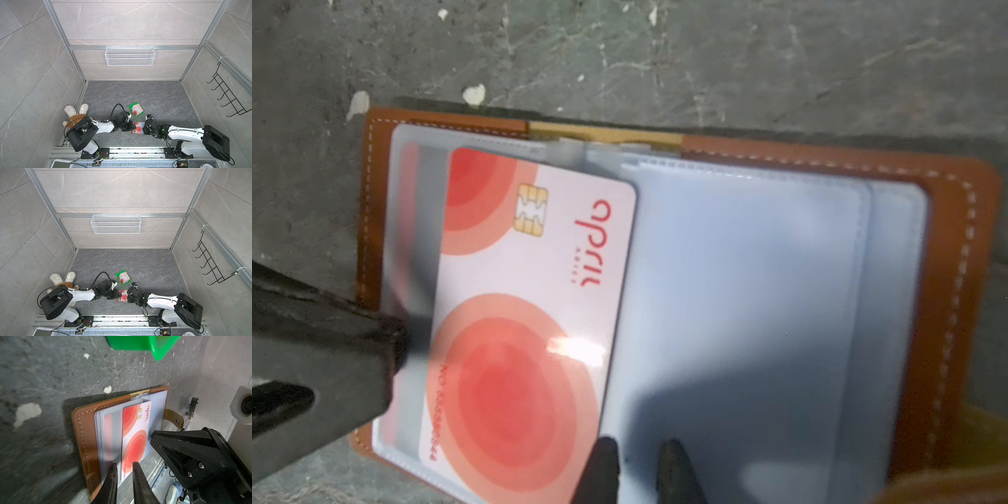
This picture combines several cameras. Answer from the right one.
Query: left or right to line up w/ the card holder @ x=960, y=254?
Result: Looks like right.
